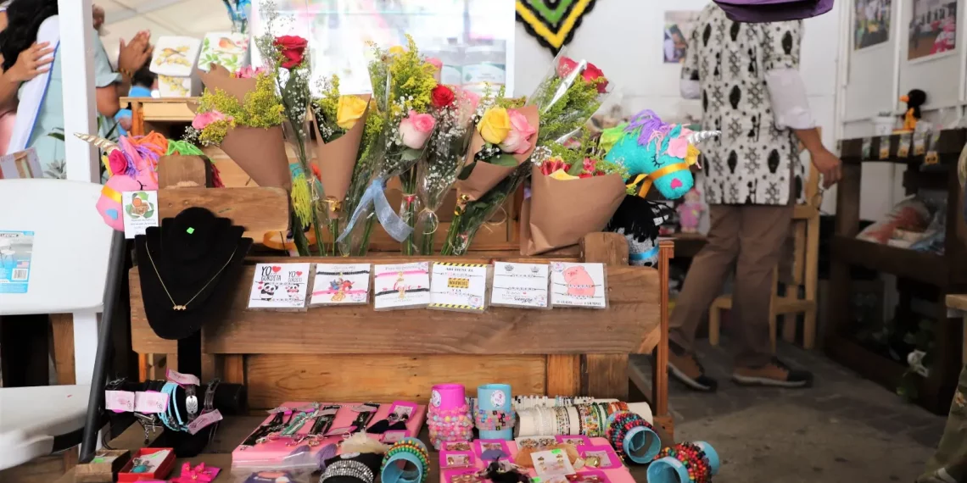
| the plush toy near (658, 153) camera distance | 1.86 m |
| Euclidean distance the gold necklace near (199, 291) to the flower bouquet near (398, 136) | 0.42 m |
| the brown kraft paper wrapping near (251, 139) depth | 1.76 m |
